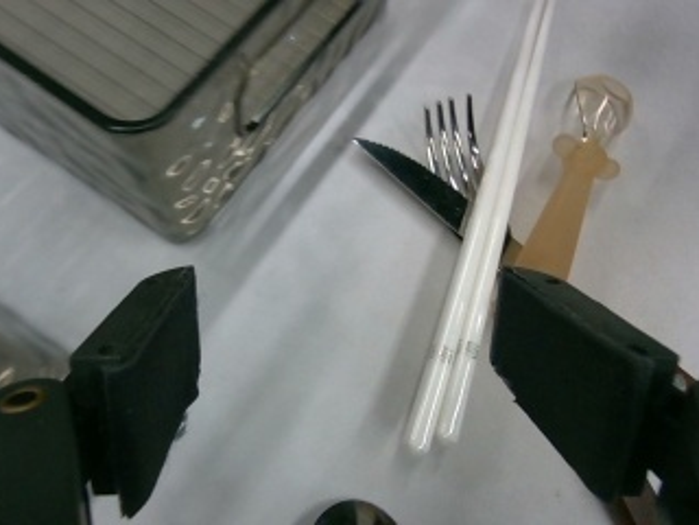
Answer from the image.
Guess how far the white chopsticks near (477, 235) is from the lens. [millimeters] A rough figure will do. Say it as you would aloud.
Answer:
One hundred seventy-six millimetres
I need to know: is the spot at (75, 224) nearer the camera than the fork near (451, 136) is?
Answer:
Yes
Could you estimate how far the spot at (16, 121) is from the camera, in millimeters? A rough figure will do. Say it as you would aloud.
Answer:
One hundred forty-eight millimetres
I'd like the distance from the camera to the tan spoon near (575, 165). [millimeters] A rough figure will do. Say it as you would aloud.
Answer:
One hundred eighty-nine millimetres
